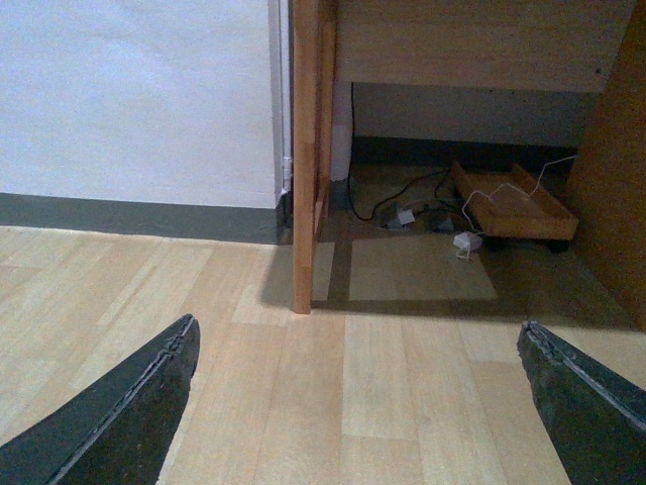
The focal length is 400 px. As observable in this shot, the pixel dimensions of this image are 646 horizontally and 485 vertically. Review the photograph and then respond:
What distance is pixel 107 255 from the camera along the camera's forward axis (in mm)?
1045

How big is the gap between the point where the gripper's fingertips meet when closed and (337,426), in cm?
59.4

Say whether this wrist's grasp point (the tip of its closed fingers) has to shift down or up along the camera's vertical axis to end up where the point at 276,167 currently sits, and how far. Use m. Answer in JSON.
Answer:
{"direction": "up", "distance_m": 0.223}

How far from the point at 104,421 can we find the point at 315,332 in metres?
0.76

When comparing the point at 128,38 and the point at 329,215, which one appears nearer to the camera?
the point at 128,38

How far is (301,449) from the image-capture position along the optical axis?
59.8cm

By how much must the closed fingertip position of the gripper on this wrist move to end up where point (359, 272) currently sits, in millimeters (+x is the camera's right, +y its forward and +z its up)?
(83, 894, -38)

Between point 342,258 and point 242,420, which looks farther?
point 342,258

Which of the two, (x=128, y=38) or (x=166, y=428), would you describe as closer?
(x=166, y=428)

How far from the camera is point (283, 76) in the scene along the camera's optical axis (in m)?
0.91

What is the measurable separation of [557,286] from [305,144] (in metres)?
0.71

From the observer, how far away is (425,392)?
0.69m

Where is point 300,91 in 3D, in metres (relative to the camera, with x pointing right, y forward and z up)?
(-0.036, 0.640, 0.249)

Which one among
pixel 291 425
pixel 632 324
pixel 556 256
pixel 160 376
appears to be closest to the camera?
pixel 160 376

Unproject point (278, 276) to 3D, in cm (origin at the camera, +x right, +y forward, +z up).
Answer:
(-10.8, 97.6, -6.8)

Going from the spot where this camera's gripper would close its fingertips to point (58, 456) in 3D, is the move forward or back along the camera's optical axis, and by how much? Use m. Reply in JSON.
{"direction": "back", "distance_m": 0.044}

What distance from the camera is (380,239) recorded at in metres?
1.13

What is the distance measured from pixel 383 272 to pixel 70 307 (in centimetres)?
71.5

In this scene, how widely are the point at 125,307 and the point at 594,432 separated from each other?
0.93 metres

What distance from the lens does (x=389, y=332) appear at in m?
0.82

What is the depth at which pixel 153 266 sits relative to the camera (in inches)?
39.52

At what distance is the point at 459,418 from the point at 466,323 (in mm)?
246

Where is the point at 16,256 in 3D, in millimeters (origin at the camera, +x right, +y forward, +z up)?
(-793, 1034, -20)

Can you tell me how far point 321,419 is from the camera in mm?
645

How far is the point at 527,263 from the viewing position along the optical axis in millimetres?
1046

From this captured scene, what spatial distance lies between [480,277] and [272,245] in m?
0.54

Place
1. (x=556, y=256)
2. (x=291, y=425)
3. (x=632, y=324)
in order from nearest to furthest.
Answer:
(x=291, y=425)
(x=632, y=324)
(x=556, y=256)
